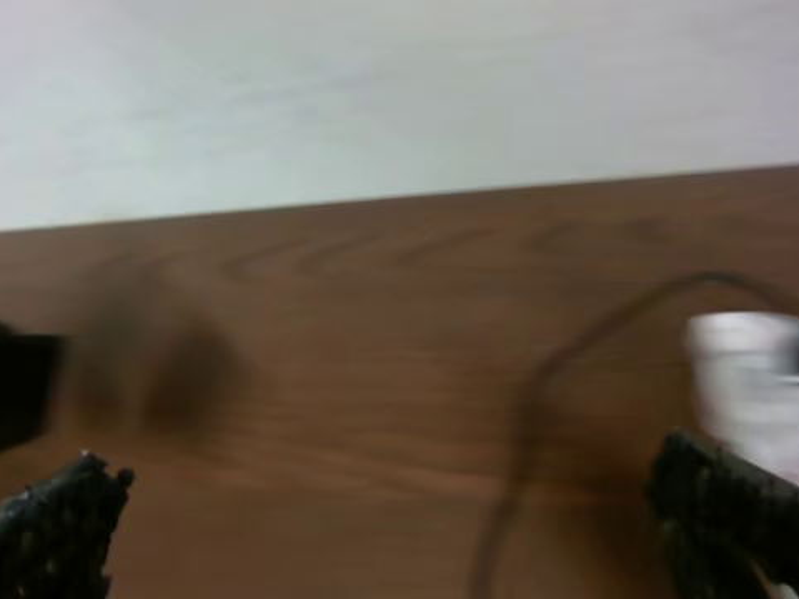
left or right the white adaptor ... right
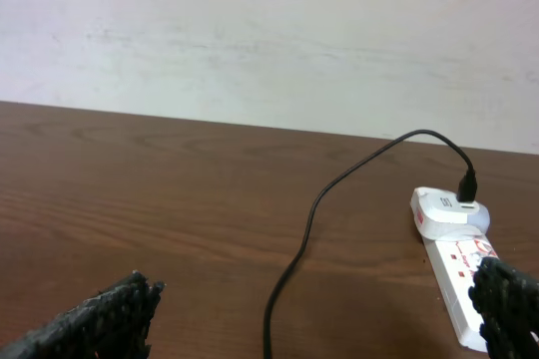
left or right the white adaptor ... right
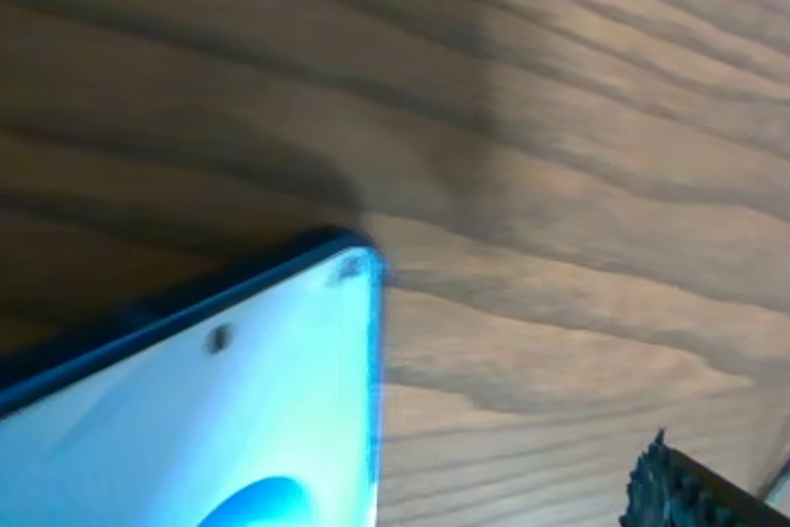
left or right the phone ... left
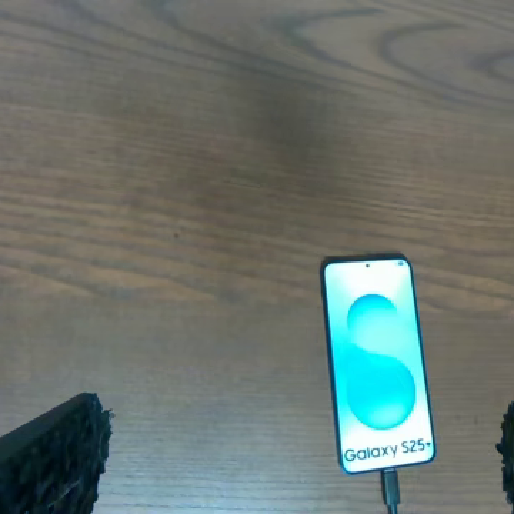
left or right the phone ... right
